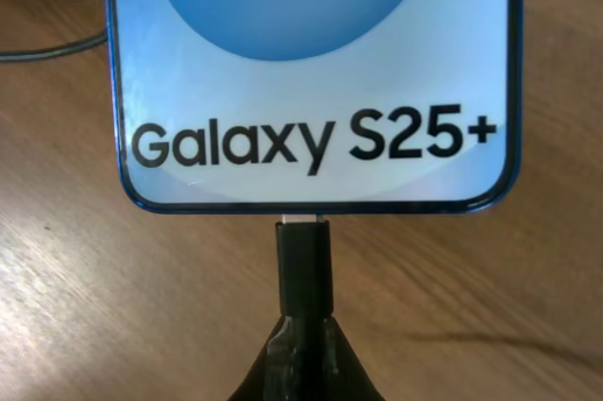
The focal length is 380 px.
Q1. how much do i slide the jaws over and up or down so they're lined up on the phone
Answer in inches. No need to be exact. Say it as you would aloud.
A1. right by zero inches; up by two inches

